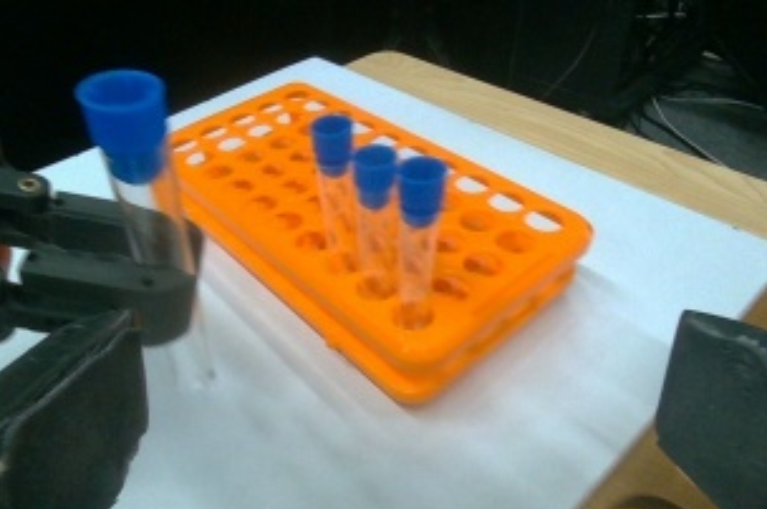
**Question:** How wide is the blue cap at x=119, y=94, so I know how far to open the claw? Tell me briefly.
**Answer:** The blue cap at x=119, y=94 is roughly 1.5 cm across.

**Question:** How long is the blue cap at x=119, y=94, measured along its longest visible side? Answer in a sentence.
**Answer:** In the real world, the longest dimension of the blue cap at x=119, y=94 is about 2.1 cm.

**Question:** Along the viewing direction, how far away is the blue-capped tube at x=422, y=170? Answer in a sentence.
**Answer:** In camera coordinates, the blue-capped tube at x=422, y=170 has a depth of 17.8 cm.

